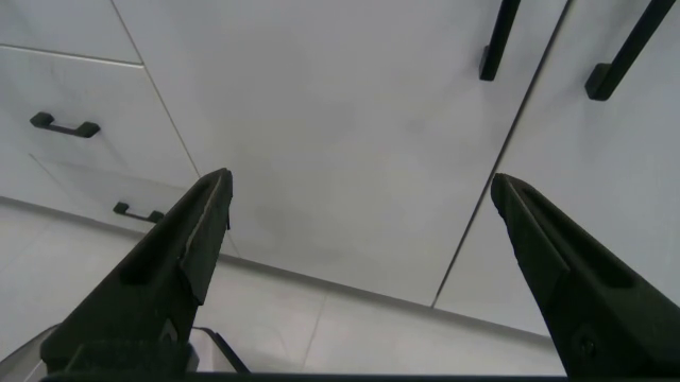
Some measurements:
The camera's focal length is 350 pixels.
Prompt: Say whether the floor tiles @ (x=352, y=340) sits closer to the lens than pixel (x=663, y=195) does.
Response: no

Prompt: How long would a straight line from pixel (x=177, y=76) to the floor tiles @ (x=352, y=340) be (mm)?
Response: Looks like 552 millimeters.

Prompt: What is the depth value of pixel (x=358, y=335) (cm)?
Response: I'd say 68.0 centimeters.

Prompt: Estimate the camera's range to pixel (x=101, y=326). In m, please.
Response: Roughly 0.065 meters from the viewpoint.

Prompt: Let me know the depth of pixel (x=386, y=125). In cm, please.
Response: About 35.7 centimeters.

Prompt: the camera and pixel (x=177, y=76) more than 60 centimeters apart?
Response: no

